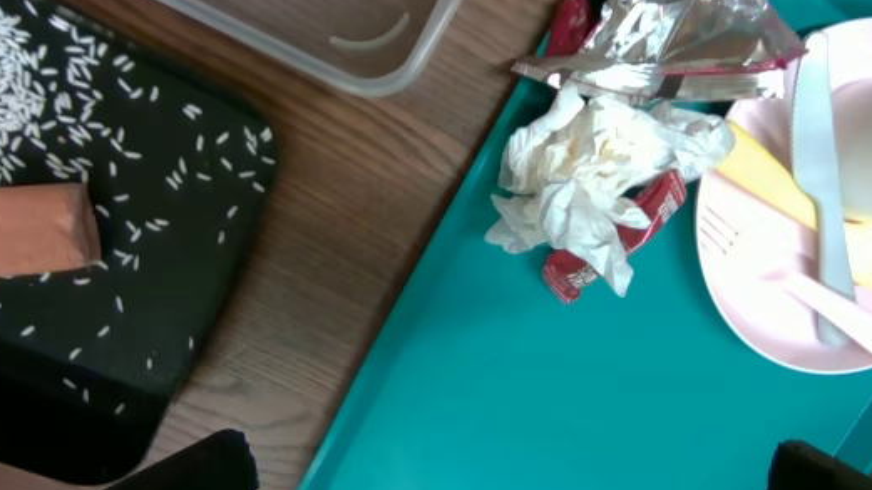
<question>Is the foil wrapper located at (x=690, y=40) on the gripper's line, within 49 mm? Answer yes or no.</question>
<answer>no</answer>
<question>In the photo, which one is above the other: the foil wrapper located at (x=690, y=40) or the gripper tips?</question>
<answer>the foil wrapper located at (x=690, y=40)</answer>
